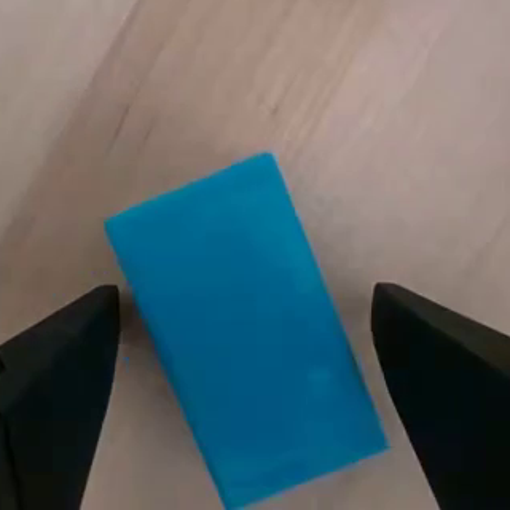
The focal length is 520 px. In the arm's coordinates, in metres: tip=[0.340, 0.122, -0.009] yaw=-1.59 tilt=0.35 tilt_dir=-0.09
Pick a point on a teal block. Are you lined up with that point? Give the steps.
Teal block: pixel (244, 327)
Spot straight below the gripper: (253, 307)
Offset right in the picture: about -0.003 m
Offset up in the picture: about -0.001 m
Picture right, in the arm's axes = (cos(yaw), sin(yaw)) = (cos(-1.59), sin(-1.59)) = (-0.019, -1.000)
Picture up, in the arm's axes = (-sin(yaw), cos(yaw)) = (1.000, -0.019)
Move = offset right * picture right + offset up * picture up = -0.003 * (-0.019, -1.000) + (-0.001) * (1.000, -0.019) = (-0.001, 0.003) m
New position = tip + move = (0.340, 0.122) + (-0.001, 0.003) = (0.339, 0.125) m
Length of the move = sqrt((-0.001)^2 + 0.003^2) = 0.003 m
Lined up (within 0.02 m)? 0.003 < 0.02, so yes
